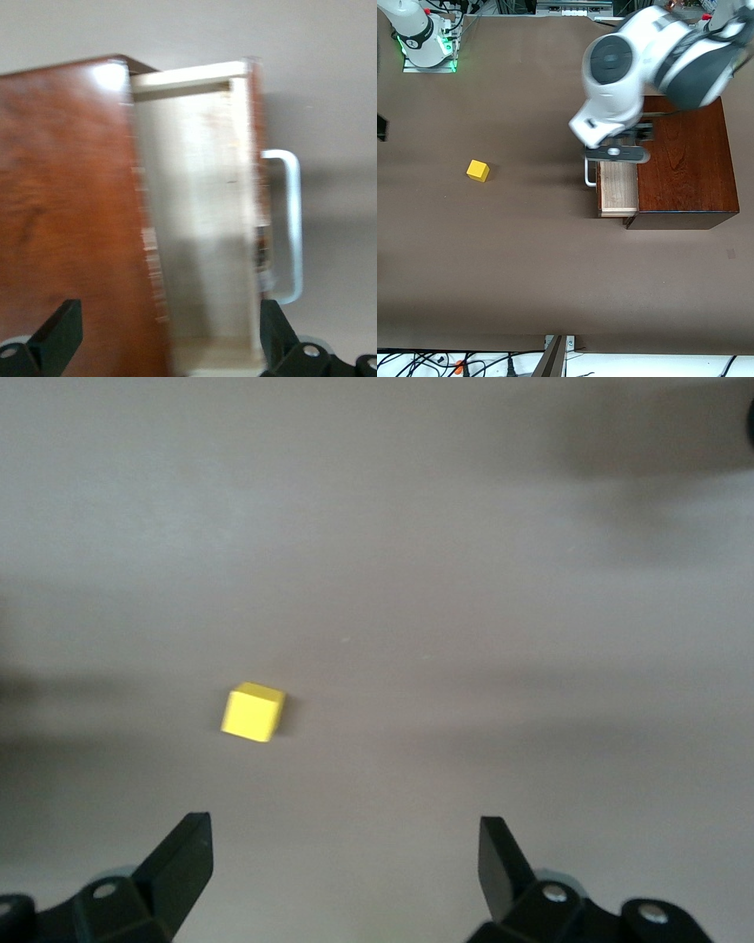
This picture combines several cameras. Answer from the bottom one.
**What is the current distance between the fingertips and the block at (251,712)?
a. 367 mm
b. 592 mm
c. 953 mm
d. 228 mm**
a

